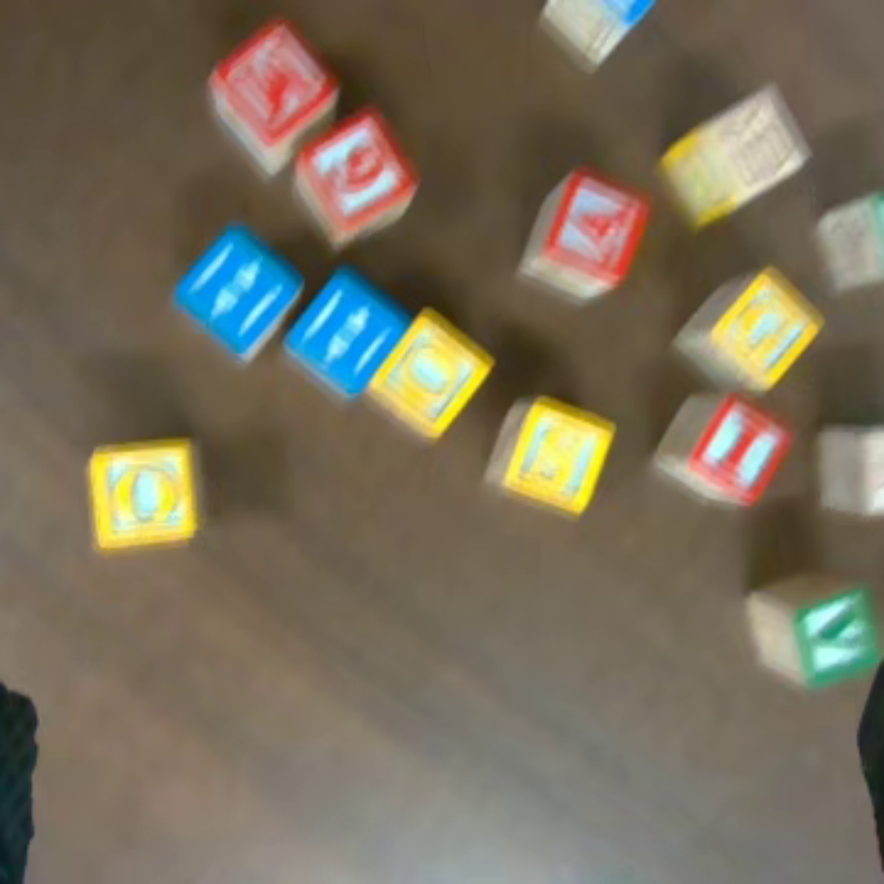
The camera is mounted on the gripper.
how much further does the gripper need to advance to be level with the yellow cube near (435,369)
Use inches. Around 7.2 inches forward.
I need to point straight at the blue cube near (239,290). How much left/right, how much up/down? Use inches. Roughly 2.3 inches left and 0.1 inches up.
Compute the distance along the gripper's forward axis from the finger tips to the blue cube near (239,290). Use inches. Estimated 7.3 inches.
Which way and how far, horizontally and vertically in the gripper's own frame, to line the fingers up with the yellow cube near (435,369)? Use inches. Go 0.2 inches right and 0.9 inches down.
